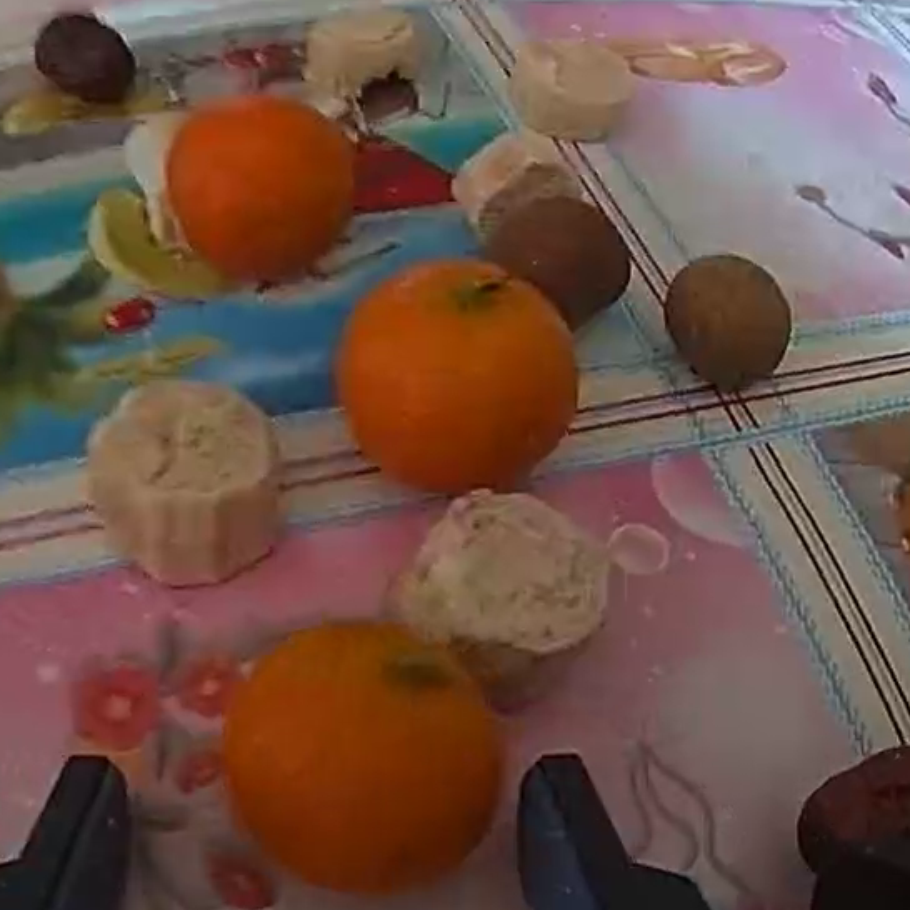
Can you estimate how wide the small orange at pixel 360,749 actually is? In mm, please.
30 mm
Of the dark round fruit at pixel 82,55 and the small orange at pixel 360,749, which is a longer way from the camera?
The dark round fruit
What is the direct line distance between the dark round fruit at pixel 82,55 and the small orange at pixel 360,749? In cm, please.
17.6 cm
